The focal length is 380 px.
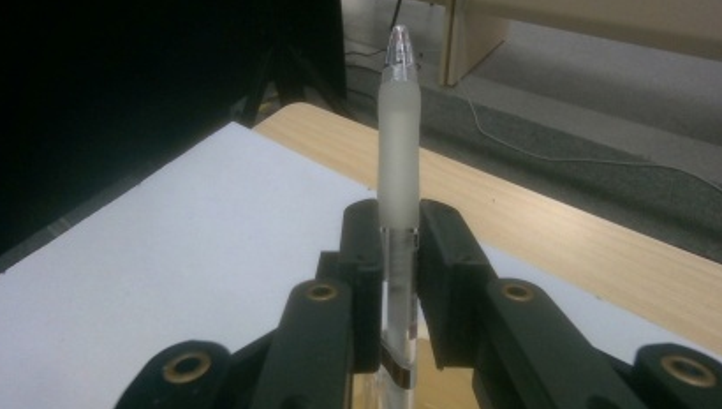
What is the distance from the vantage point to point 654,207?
1185 mm

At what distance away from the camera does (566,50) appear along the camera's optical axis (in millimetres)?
1850

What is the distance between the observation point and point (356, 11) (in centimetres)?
231.4

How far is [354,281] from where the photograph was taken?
7.4 centimetres

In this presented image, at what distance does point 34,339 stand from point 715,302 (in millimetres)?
499

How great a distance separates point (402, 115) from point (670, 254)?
0.337m

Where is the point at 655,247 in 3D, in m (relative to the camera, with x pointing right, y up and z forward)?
(0.246, -0.036, 0.314)

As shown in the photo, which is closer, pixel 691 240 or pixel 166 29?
pixel 166 29

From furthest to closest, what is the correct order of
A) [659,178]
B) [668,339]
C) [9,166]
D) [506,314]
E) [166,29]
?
[659,178] > [166,29] > [9,166] > [668,339] > [506,314]

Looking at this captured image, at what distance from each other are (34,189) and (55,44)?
0.836ft

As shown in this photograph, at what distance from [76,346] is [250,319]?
0.406ft

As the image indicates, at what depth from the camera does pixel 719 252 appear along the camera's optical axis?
1064 mm

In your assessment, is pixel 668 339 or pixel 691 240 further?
pixel 691 240

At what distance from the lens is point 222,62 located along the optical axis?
3.621ft

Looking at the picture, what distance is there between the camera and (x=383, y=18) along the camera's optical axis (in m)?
2.224

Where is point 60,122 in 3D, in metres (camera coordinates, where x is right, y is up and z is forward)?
(-0.540, 0.147, 0.686)

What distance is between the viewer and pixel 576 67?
68.42 inches
